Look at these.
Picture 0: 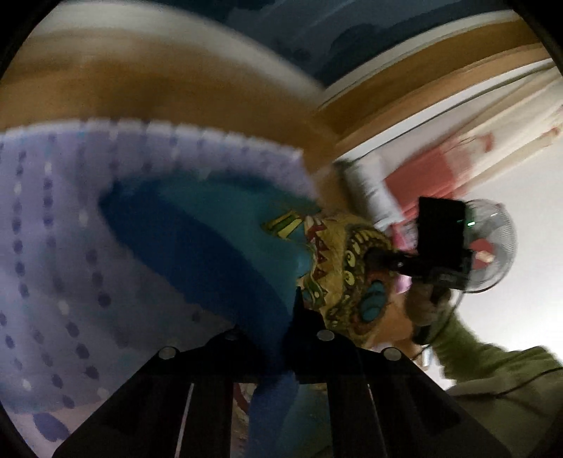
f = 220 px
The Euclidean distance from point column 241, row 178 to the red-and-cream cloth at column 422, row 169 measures 22 inches.
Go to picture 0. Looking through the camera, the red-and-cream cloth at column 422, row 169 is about 21 inches away.
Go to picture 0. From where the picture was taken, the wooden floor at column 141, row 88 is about 7 inches away.
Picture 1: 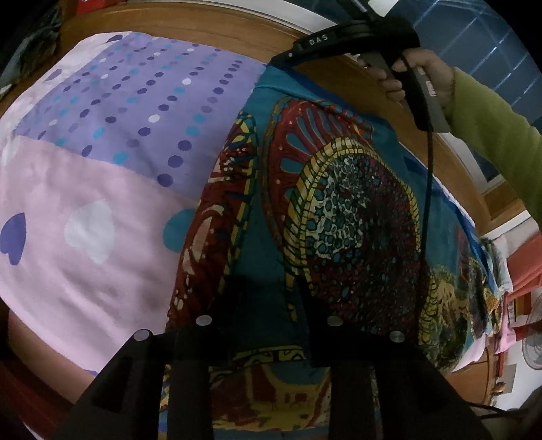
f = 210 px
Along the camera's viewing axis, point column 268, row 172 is 6 inches out.
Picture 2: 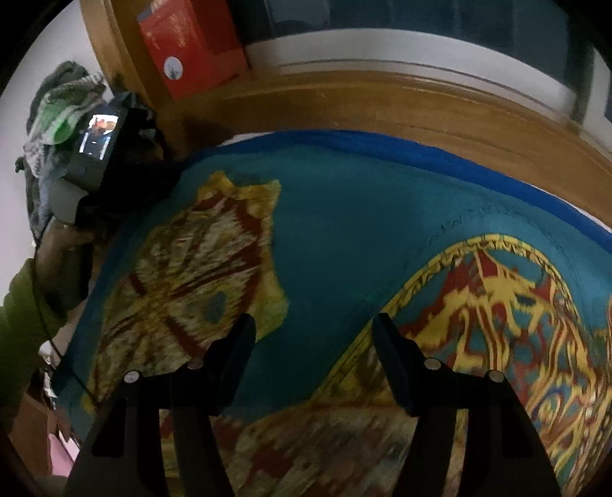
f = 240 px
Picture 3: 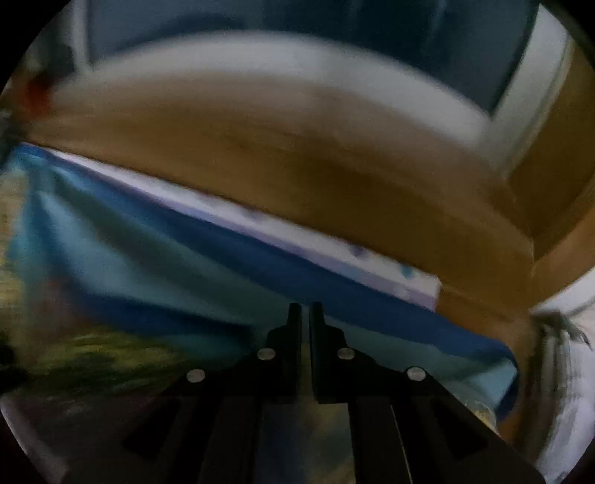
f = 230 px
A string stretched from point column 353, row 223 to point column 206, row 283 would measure 4 inches.
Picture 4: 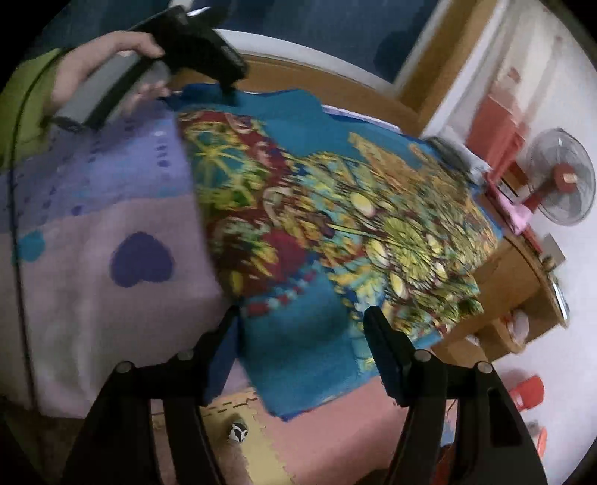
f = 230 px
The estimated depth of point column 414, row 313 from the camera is 6 inches.
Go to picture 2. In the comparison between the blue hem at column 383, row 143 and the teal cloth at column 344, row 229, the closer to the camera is the teal cloth.
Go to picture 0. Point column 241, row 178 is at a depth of 12 inches.
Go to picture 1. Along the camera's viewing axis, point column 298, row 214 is 6 inches out.
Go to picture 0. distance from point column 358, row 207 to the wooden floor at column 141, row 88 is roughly 22 inches
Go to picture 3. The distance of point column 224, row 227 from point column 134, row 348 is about 4 inches.
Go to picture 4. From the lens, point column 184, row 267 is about 5 inches away.
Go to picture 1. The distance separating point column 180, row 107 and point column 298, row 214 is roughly 7 inches.
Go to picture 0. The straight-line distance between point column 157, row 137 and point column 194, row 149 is 2 inches.
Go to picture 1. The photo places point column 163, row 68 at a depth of 7 inches.
